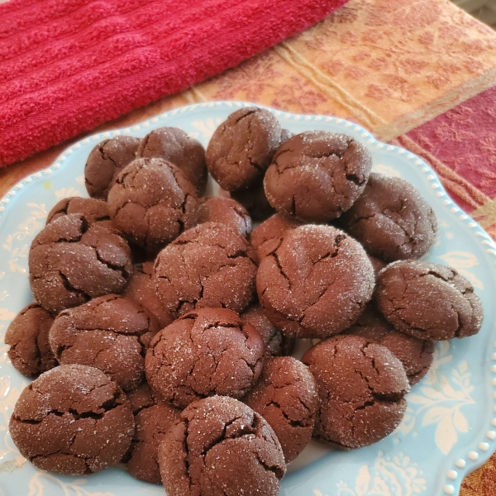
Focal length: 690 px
Query: what is distance of the round brown cookie @ <72, 422> to the camera
I need it in cm.
Result: 31.0
Query: Tell me the distance from the camera to the pile of cookies @ <226, 309>. I need it in cm.
Result: 33.9
Query: From where this photo was taken, how far away is the spot at pixel <275, 178>? I need it in cm.
Result: 36.1
